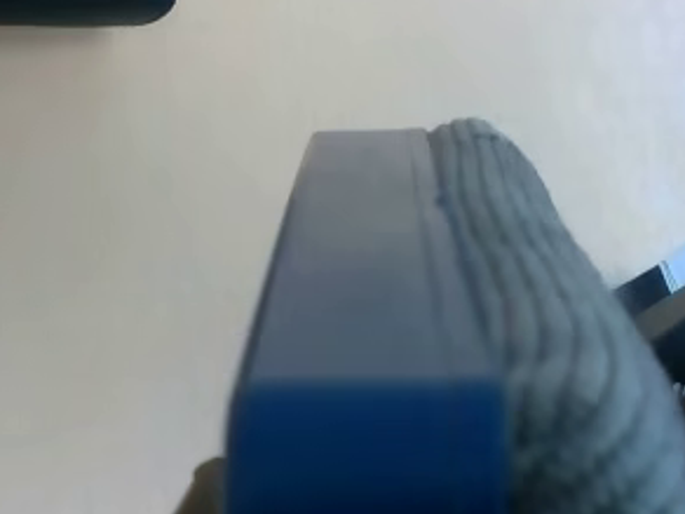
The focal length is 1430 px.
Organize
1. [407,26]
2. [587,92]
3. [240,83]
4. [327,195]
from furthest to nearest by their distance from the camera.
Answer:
[587,92] > [407,26] > [240,83] > [327,195]

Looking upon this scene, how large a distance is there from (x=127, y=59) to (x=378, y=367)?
1.272ft

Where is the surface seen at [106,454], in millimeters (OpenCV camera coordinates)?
(-73, 61, 450)

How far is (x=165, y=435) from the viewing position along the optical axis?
466 mm

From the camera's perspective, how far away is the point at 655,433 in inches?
2.97

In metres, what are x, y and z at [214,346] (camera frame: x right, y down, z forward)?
(-0.043, 0.030, 0.481)

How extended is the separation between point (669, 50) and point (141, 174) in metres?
0.331

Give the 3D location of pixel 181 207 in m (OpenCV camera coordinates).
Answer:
(-0.053, -0.016, 0.469)

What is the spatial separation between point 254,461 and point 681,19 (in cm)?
66.1

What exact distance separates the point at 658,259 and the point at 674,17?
118 mm

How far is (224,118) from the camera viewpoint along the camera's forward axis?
48.1 centimetres

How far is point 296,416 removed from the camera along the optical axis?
0.237 feet

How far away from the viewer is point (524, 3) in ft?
1.977

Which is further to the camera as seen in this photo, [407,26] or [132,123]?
[407,26]

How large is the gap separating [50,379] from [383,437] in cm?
37.4

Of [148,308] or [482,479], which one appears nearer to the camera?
[482,479]

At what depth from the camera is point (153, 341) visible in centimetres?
46.2

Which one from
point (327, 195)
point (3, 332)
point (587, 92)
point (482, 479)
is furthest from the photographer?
point (587, 92)

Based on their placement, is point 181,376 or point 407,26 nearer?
point 181,376

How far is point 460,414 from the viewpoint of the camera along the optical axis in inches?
2.82

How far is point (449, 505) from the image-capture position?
0.230 ft

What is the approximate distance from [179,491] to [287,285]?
389 millimetres

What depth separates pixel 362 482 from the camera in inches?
2.77
